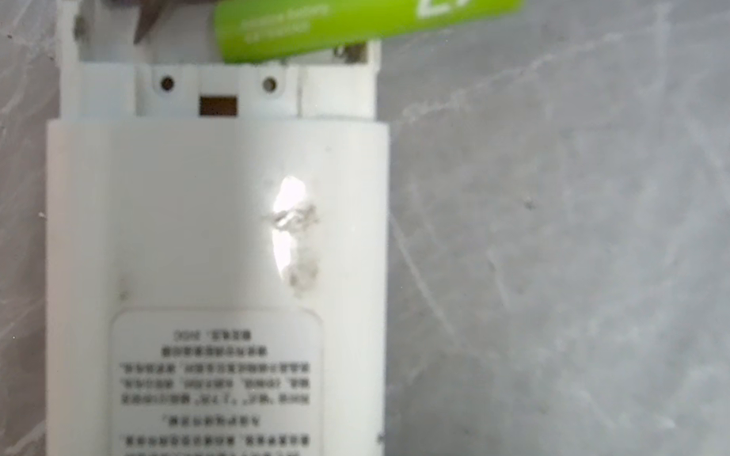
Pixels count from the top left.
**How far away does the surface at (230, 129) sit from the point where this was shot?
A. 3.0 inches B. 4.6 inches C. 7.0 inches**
A

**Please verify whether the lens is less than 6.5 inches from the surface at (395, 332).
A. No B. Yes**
B

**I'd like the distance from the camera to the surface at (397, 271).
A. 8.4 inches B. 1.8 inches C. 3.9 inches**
C

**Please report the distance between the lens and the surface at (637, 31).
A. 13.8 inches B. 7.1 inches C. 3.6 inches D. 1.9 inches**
C

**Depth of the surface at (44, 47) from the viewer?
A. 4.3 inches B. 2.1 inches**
A

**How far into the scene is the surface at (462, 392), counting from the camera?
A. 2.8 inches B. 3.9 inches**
B

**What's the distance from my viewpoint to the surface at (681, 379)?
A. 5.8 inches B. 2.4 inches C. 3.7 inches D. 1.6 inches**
C

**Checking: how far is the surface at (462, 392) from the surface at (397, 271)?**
0.9 inches.

